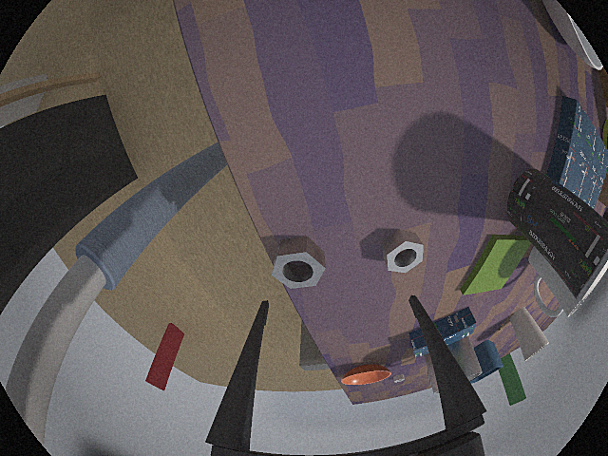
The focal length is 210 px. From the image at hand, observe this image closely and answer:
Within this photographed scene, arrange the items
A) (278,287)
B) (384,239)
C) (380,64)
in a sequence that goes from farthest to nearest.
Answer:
(278,287)
(384,239)
(380,64)

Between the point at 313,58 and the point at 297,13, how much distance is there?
1.33 inches

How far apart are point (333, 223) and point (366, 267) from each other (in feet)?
0.192

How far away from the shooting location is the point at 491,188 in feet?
0.447

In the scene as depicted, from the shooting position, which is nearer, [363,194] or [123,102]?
[363,194]

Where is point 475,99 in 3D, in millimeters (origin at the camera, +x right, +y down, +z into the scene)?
(126, -94, 98)

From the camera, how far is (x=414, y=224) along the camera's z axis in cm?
16.1

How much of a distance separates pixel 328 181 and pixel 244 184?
0.060 metres

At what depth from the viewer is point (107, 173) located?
820 mm

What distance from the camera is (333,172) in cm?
14.0

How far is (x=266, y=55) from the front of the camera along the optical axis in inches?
3.83

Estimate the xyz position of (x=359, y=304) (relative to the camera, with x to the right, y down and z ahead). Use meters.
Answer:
(0.062, 0.086, 0.222)

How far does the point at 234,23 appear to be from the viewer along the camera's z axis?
83mm

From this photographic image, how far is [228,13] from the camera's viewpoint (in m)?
0.078

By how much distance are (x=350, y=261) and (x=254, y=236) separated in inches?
45.84

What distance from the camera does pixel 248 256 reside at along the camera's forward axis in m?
1.396
